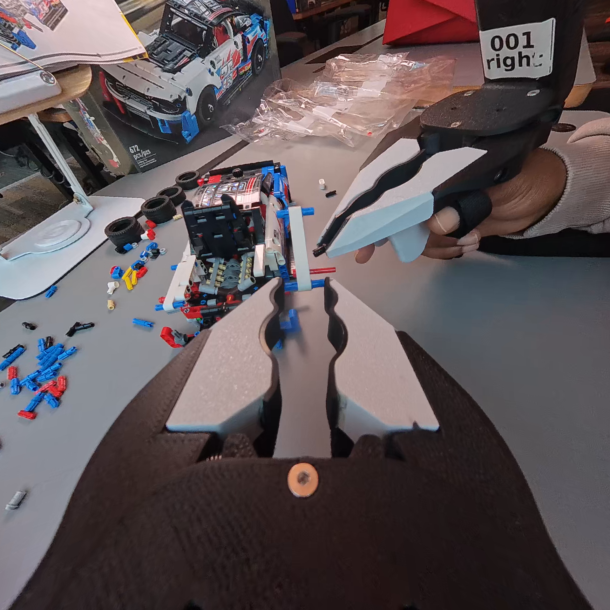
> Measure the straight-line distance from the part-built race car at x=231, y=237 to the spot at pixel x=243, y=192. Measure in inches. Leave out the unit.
2.5
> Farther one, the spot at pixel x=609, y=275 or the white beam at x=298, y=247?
spot at pixel x=609, y=275
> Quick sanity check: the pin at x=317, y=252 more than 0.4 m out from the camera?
Nope
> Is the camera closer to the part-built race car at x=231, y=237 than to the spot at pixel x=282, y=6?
Yep
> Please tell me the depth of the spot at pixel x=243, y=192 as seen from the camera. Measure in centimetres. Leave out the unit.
25.7
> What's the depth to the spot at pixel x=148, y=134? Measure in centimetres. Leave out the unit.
48.7
